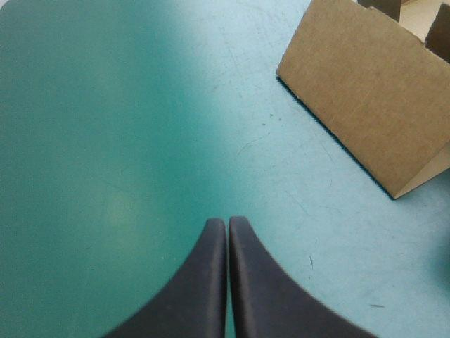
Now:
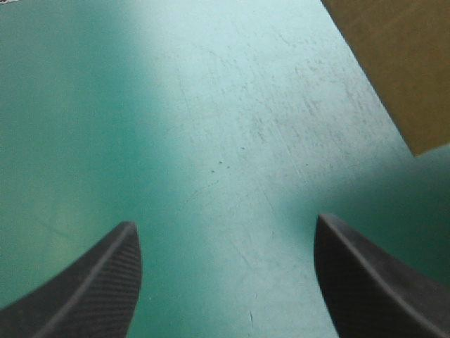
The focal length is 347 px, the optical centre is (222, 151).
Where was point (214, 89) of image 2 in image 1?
[261, 43]
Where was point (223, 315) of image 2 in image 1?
[282, 260]
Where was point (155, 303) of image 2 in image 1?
hidden
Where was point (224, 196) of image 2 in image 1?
[277, 147]
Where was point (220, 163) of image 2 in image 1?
[271, 115]
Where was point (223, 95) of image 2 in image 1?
[272, 49]
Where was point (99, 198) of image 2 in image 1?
[153, 155]
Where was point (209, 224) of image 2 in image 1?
[263, 174]
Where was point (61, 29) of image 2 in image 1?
[108, 1]
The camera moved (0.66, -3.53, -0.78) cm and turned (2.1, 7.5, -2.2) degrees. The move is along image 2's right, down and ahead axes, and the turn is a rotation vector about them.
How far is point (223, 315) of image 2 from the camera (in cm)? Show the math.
In image 1: (282, 260)
Lens distortion: small
Corrected for the turn = (282, 260) rotated by (-2.1, -7.5, 2.2) degrees = (232, 274)
Parallax in y = 274 - 315 = -41 px
Pixels from centre = 274 - 151 = 123 px
Depth = (focal length × move down - pixels from centre × move ahead) / parallax = (347 × (-3.53) - 123 × (-0.78)) / (-41) = (-1224.91 - (-95.94)) / (-41) = -1128.97 / (-41) = 27.5 cm
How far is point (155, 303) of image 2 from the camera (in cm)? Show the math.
In image 1: hidden, so can't triangulate
Estimated depth ≈ 29.2 cm
